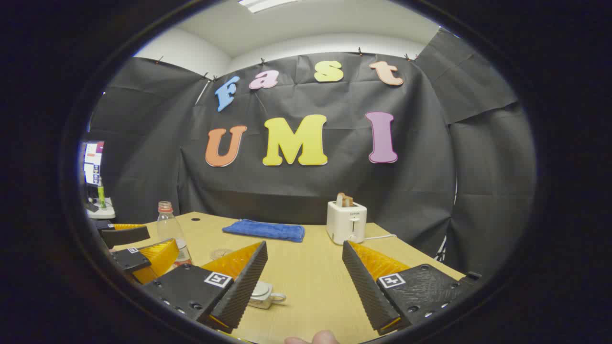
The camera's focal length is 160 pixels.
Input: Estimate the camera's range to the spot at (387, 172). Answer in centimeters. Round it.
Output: It's 69 centimeters away.
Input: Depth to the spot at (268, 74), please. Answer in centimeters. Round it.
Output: About 88 centimeters.
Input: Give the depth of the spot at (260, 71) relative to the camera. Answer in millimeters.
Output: It's roughly 892 millimeters from the lens.
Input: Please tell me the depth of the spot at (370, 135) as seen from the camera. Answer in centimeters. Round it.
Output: Around 69 centimeters.
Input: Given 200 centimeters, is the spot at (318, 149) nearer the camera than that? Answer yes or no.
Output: Yes
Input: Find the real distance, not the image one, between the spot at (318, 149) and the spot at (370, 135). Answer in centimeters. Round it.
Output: Around 28 centimeters.
